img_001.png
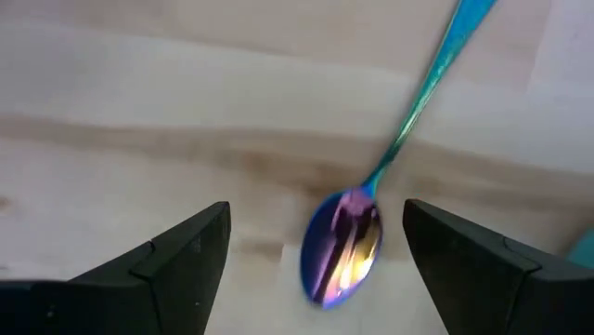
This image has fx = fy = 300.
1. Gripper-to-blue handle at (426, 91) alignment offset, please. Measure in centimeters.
5.1 cm right, 3.8 cm up
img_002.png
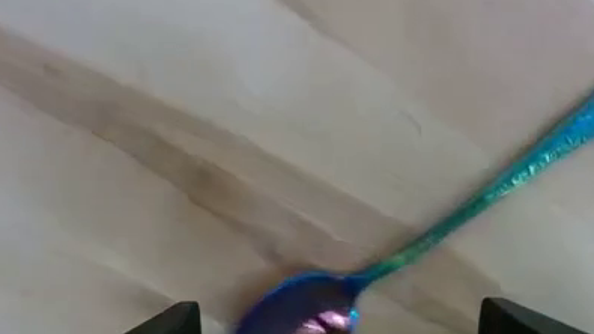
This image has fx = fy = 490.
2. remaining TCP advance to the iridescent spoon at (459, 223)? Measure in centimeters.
4.9 cm
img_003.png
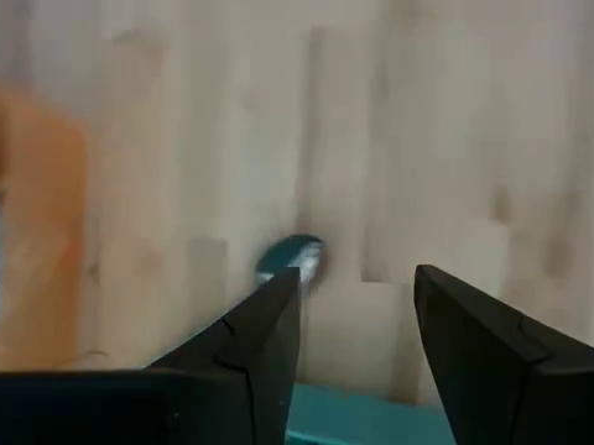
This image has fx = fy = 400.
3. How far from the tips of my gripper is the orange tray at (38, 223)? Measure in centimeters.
20.9 cm
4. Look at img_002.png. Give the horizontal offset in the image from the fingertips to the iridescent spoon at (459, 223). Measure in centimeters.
3.7 cm right
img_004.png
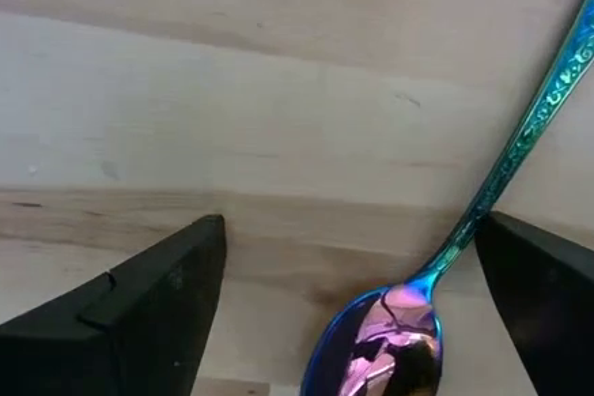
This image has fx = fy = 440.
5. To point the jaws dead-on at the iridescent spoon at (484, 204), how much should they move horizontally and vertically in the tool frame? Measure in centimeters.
3.3 cm right, 0.4 cm up
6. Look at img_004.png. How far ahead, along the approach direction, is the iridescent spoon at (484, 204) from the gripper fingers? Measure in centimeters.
1.0 cm
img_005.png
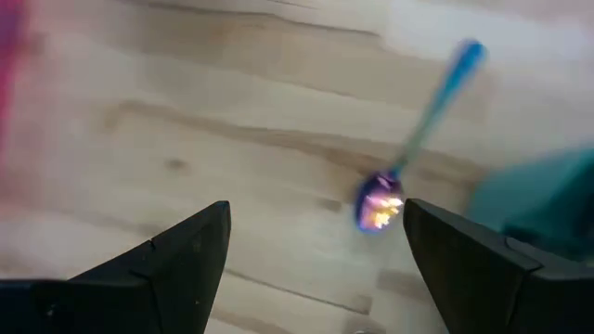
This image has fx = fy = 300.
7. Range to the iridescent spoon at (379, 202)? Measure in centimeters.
24.6 cm
